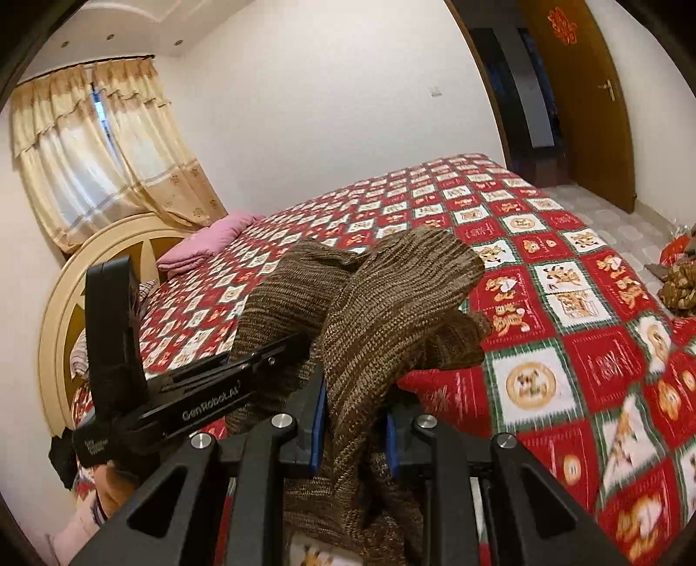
depth from camera for pixel (x=551, y=345)
=> Estimated at 0.222 m.
depth from camera for pixel (x=500, y=136)
=> Estimated at 1.686 m.
depth from camera for pixel (x=236, y=187)
=> Estimated at 2.125 m.
